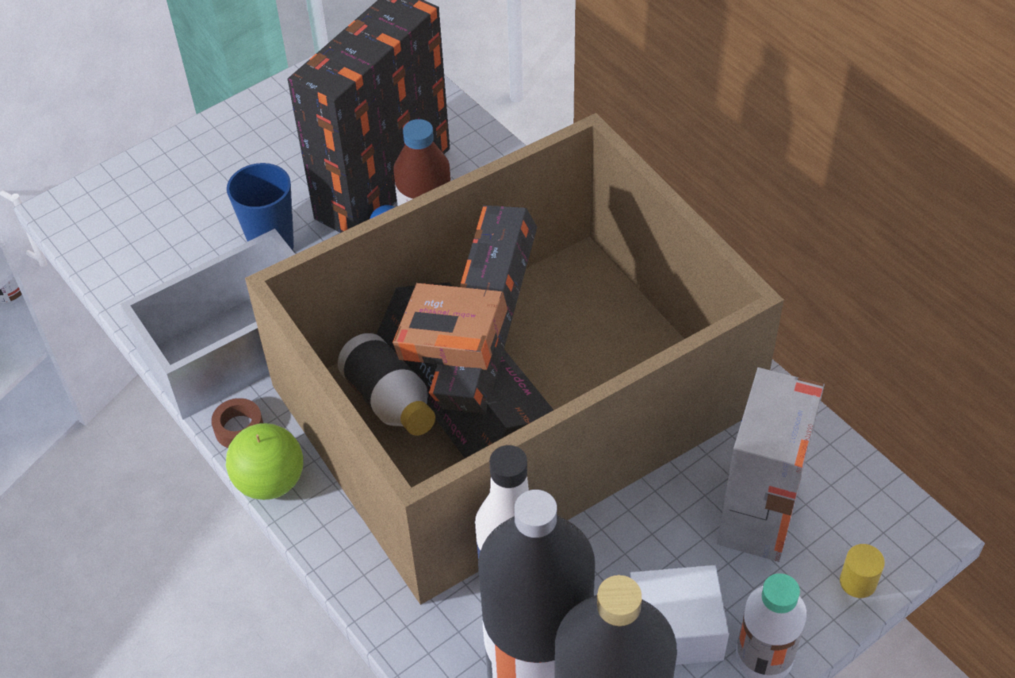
Operator: how far the cylinder seen at (x=862, y=571) from the box seen at (x=768, y=463)
In meters, please. Digits only.
Robot: 0.15
Operator: Which object has the greater depth, the cylinder seen at (x=862, y=571) or the bin seen at (x=203, y=321)?
Robot: bin
Operator: which one closer to camera, the box seen at (x=768, y=463) or the point at (x=824, y=210)?
Robot: box seen at (x=768, y=463)
